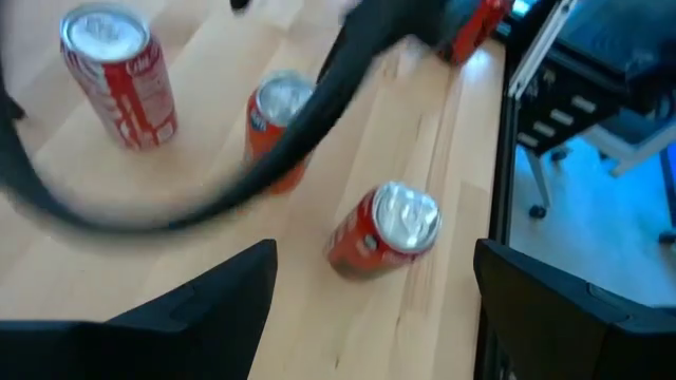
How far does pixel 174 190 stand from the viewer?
338mm

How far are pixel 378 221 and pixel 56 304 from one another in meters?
0.272

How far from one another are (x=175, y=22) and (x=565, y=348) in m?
0.485

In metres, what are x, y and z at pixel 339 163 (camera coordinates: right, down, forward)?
(-0.002, -0.036, 0.403)

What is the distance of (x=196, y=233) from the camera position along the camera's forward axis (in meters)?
0.329

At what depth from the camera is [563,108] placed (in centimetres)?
64.4

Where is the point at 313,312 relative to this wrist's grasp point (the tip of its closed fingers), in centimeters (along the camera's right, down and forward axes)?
(-3.7, 9.7, 22.3)

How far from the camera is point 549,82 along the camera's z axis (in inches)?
24.20

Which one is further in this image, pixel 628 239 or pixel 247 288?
pixel 628 239

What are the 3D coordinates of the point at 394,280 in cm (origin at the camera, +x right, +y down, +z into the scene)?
(5.8, 9.4, 36.9)

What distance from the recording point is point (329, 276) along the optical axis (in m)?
0.351

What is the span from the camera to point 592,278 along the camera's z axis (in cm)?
153.6

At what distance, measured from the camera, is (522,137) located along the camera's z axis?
73.2cm

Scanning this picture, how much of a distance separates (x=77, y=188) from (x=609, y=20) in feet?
4.326

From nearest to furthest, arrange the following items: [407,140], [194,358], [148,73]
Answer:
[194,358]
[148,73]
[407,140]

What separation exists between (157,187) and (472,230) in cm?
35.8

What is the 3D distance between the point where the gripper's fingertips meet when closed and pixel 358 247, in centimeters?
16.2

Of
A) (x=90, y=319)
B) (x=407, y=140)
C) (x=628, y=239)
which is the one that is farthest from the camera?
(x=628, y=239)

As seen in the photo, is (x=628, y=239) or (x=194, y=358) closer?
(x=194, y=358)

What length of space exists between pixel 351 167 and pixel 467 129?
19.5cm

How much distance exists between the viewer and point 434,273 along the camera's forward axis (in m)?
0.386

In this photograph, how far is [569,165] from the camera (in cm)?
177.5

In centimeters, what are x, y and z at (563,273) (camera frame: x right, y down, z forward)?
(5.2, 1.9, 7.9)

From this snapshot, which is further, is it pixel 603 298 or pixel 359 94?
pixel 359 94

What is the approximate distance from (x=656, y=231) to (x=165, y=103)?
7.710 feet

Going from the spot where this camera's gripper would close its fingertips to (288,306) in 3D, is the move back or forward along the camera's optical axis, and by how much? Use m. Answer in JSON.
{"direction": "forward", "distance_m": 0.219}

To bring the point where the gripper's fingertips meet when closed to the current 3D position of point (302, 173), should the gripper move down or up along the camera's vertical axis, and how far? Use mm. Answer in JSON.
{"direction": "up", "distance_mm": 41}
